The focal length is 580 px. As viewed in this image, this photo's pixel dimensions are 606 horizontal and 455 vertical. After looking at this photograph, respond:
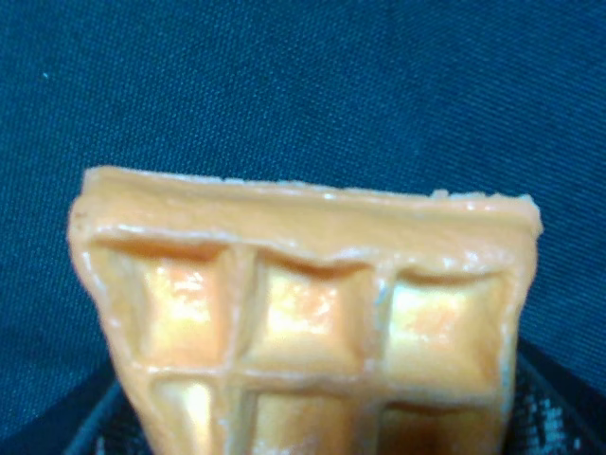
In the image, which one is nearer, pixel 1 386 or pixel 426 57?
pixel 426 57

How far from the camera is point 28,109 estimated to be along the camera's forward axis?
21.0 cm

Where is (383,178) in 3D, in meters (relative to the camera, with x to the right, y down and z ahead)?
(0.029, -0.018, 0.208)

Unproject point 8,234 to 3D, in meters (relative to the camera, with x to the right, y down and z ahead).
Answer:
(-0.111, 0.002, 0.218)

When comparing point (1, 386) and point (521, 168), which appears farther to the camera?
point (1, 386)

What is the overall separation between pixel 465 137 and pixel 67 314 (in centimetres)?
16.1

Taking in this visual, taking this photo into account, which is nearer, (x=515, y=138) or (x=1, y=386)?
(x=515, y=138)

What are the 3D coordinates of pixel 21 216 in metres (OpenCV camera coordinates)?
(-0.105, -0.004, 0.216)

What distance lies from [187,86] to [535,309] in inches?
5.87

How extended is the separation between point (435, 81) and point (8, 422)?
208mm

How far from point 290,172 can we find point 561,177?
0.096 meters

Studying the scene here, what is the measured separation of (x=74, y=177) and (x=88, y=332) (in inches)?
2.32

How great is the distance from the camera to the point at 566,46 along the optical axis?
197 mm

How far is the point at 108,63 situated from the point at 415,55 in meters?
0.108

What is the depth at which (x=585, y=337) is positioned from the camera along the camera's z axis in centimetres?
21.3

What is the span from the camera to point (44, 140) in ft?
0.694

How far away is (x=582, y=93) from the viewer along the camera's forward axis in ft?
0.654

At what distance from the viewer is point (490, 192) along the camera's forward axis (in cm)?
20.6

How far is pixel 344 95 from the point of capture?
0.204 meters

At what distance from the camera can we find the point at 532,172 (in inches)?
8.05

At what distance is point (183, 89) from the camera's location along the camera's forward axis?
0.207m
